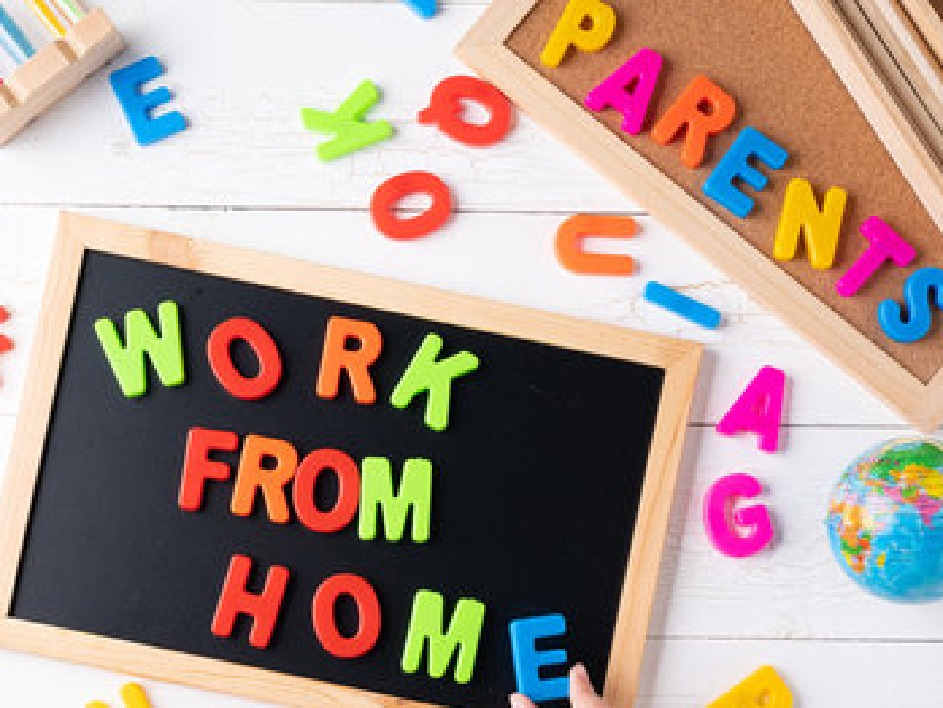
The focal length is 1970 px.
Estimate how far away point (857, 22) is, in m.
0.892
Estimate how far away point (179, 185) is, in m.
0.920
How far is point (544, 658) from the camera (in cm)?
90.2
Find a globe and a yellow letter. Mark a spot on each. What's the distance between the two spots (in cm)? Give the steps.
Globe: at (911, 520), depth ≈ 84.8 cm
Yellow letter: at (809, 225), depth ≈ 91.0 cm
Offset across the image ≈ 13.8 cm
Depth offset = 91.0 - 84.8 = 6.2 cm
Total distance = √(offset across the image² + depth offset²) = √(13.8² + 6.2²) = 15.1 cm
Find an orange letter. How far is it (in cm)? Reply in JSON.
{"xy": [695, 120], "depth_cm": 90.7}
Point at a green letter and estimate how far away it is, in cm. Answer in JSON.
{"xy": [144, 349], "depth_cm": 90.4}
